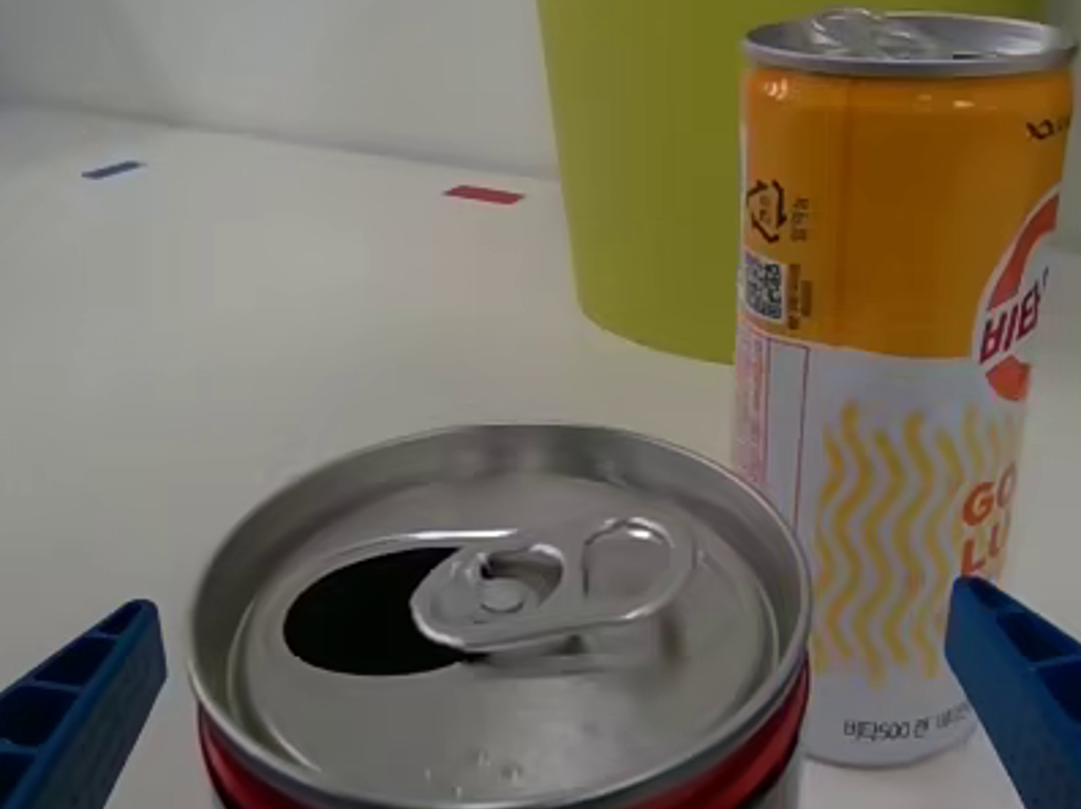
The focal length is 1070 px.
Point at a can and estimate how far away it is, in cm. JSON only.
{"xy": [899, 219], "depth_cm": 15.9}
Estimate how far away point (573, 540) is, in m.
0.097
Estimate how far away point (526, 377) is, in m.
0.361
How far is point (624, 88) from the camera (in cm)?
34.4
